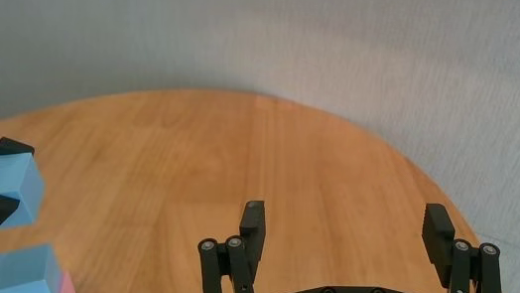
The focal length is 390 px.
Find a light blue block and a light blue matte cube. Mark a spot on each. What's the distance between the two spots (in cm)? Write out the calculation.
Light blue block: pixel (21, 180), depth ≈ 21.6 cm
Light blue matte cube: pixel (30, 270), depth ≈ 24.0 cm
Difference across the image ≈ 6.1 cm
Depth difference = 24.0 - 21.6 = 2.4 cm
Straight-line distance = sqrt(difference across the image^2 + depth difference^2) = sqrt(6.1^2 + 2.4^2) = 6.6 cm
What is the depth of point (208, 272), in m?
0.128
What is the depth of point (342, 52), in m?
0.528
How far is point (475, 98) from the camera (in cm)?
47.9
